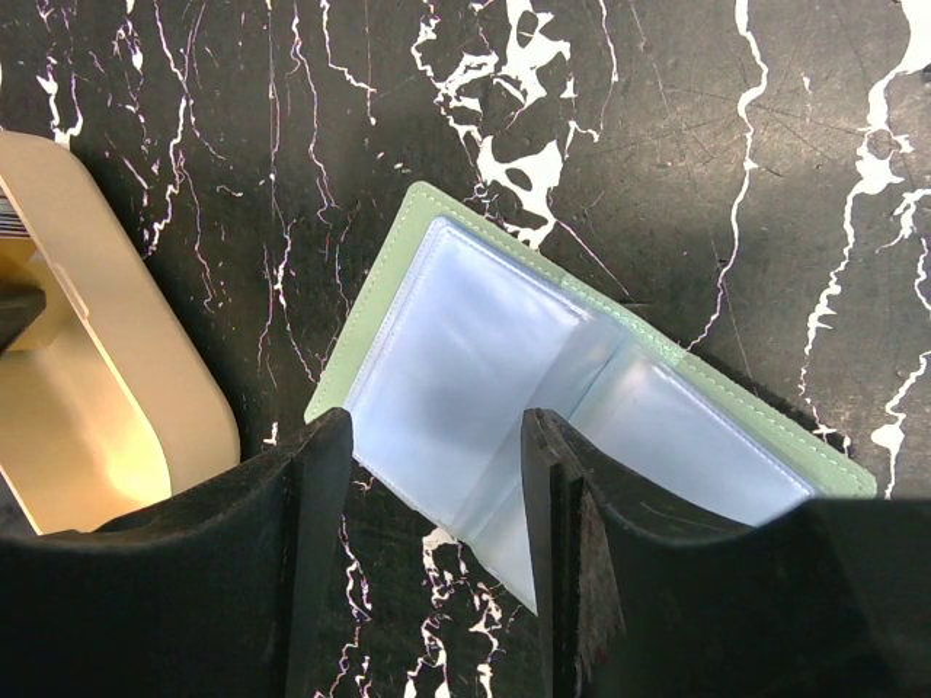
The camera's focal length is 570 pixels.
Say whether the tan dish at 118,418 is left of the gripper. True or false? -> true
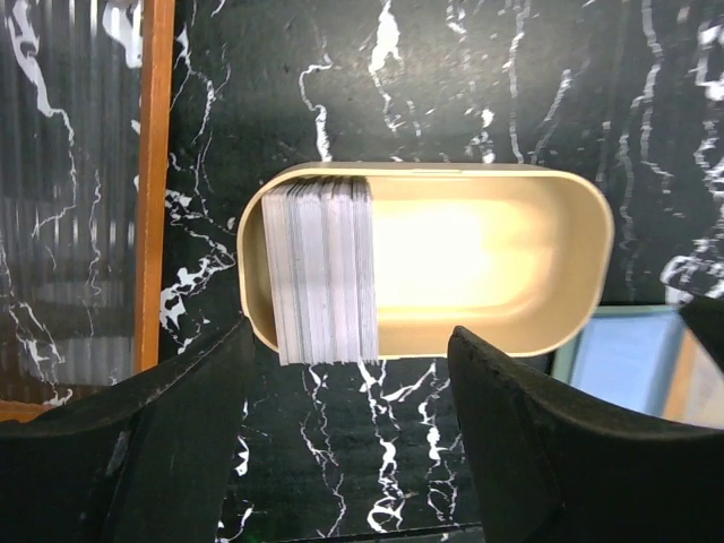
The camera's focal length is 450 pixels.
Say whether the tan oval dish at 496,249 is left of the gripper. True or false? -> false
